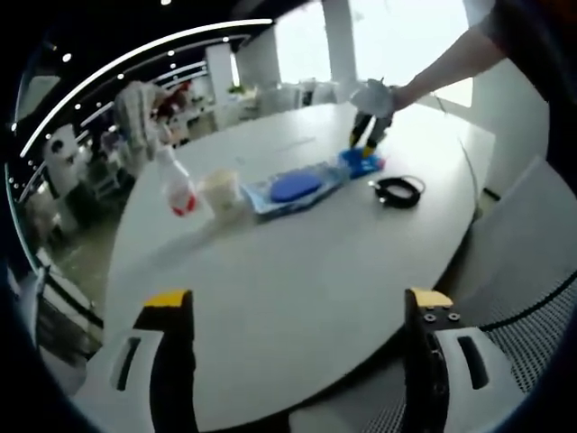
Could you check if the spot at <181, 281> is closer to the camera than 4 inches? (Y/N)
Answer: N
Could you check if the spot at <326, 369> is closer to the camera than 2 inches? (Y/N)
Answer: N
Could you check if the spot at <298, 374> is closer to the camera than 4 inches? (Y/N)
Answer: N
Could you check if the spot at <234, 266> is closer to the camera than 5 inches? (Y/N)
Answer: N
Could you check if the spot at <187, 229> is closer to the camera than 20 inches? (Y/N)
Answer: Y
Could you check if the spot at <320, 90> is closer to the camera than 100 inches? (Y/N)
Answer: Y
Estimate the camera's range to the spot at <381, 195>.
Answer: I'd say 13.8 inches.
